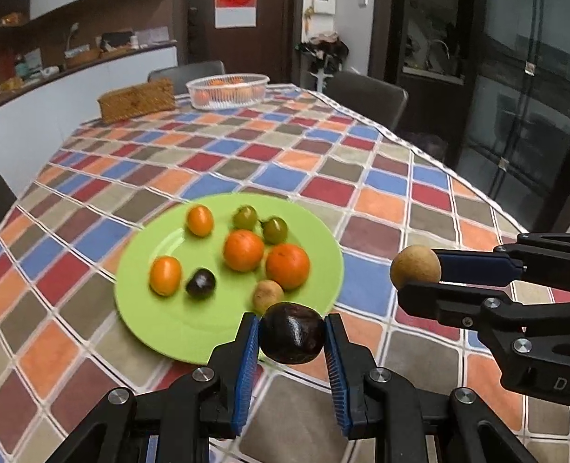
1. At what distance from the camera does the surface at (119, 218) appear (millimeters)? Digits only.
349
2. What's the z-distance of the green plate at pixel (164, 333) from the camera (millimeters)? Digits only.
200
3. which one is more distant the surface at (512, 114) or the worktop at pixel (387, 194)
surface at (512, 114)
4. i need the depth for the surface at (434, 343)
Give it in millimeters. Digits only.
211
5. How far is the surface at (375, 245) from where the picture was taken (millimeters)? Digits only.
311
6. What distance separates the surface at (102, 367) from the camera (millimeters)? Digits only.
185
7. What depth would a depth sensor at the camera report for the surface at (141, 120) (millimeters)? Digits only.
744
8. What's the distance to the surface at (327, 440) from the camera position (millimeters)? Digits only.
153
